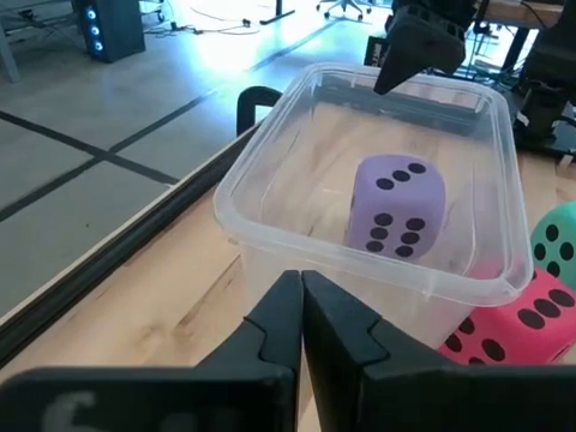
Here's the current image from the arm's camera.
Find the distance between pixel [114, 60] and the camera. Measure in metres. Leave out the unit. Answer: 3.40
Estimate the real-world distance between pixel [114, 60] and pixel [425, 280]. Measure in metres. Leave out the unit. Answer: 3.85
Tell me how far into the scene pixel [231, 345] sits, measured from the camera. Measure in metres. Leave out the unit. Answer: 0.06
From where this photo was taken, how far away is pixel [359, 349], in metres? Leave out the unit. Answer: 0.06
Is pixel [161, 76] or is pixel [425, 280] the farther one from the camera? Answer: pixel [161, 76]
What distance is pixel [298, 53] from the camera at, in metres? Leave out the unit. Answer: 3.78
